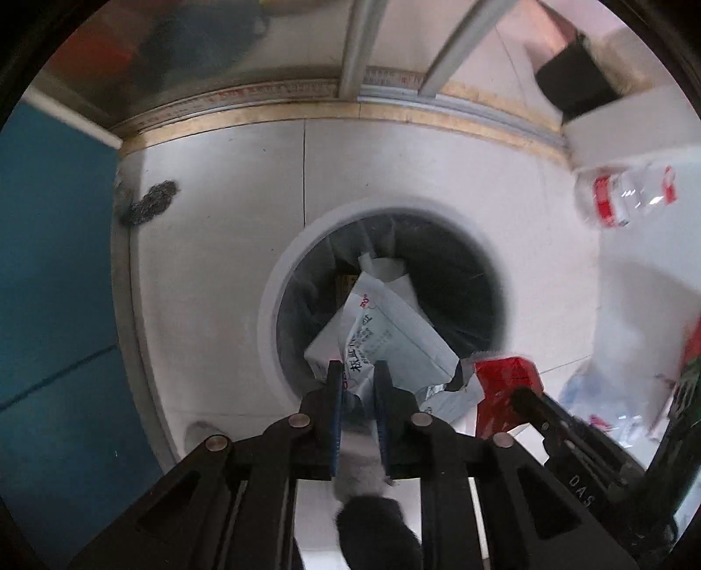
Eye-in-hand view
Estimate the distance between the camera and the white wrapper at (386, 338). About 5.6 inches.
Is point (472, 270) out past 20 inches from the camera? No.
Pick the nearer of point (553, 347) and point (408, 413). Point (408, 413).
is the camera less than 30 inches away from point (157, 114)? Yes.
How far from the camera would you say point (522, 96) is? About 21.5 inches.
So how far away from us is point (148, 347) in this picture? About 19.2 inches.
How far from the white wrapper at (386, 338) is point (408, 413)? About 2.3 inches.
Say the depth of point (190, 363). About 20.3 inches.
